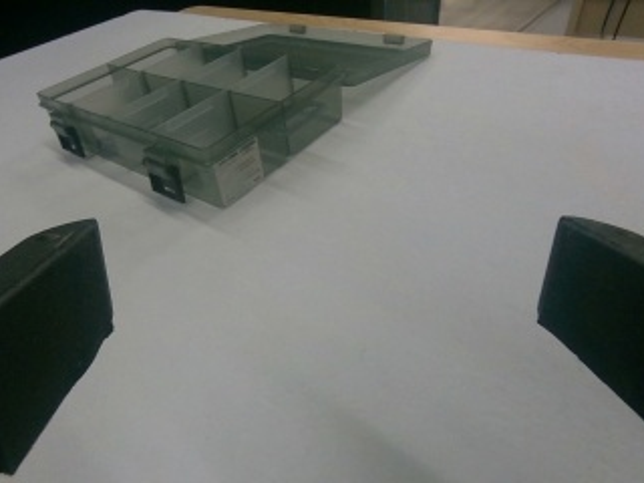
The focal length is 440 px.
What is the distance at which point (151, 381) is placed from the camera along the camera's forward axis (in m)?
0.173

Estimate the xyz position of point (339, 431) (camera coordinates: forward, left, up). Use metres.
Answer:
(0.152, -0.006, -0.066)

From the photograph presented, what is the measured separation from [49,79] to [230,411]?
1.546 feet

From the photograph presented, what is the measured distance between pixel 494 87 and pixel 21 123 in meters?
0.407

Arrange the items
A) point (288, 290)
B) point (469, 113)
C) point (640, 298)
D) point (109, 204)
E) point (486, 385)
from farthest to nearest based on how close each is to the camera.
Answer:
point (469, 113), point (109, 204), point (288, 290), point (486, 385), point (640, 298)

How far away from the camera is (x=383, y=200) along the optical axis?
248mm

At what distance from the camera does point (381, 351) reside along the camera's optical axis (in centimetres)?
17.5

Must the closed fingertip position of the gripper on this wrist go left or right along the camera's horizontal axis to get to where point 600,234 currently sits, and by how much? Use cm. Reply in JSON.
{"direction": "right", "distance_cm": 4.8}

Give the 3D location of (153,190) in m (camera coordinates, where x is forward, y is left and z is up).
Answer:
(0.264, 0.104, 0.032)

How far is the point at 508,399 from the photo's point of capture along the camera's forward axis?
0.155 m

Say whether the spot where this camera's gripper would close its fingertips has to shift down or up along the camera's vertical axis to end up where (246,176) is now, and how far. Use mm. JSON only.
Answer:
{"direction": "up", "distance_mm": 45}

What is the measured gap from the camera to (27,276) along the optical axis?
0.206ft

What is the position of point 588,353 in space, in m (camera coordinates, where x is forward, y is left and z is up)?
(0.084, -0.049, -0.021)

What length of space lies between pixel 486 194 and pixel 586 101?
13.1 centimetres

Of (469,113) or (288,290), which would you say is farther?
(469,113)

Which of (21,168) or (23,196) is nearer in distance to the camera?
(23,196)

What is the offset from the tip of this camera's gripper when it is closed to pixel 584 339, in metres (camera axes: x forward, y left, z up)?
(-0.028, -0.048, -0.012)

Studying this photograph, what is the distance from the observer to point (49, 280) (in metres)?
0.067

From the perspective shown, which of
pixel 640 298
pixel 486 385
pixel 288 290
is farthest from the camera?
pixel 288 290

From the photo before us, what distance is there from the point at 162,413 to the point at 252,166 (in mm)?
148

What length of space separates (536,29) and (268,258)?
8.614 ft

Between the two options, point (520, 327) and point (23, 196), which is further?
point (23, 196)

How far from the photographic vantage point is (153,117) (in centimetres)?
29.9

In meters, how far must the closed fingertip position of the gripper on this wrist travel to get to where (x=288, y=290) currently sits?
0.093

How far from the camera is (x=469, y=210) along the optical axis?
23.5 centimetres

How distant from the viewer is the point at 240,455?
14.8 centimetres

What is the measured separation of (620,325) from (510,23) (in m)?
2.813
